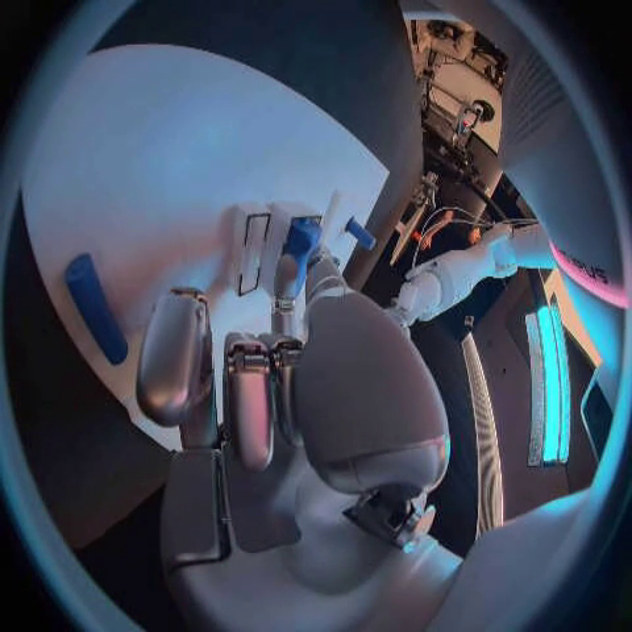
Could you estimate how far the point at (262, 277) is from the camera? roughly 14.2 cm
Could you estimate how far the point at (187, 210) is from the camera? roughly 7.5 cm
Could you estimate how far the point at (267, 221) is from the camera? roughly 11.2 cm
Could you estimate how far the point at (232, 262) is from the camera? roughly 12.2 cm
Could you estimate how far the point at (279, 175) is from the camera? roughly 11.1 cm
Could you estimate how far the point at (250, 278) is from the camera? roughly 13.3 cm
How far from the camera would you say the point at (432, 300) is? roughly 36.3 cm
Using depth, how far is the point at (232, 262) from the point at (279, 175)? roughly 6.2 cm
